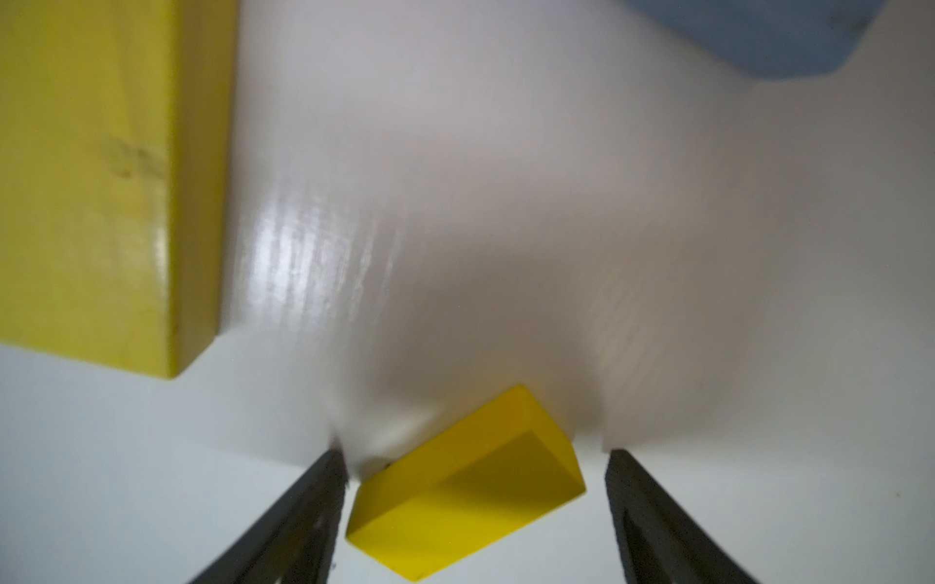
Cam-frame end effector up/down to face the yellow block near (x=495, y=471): up
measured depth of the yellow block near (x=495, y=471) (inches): 3
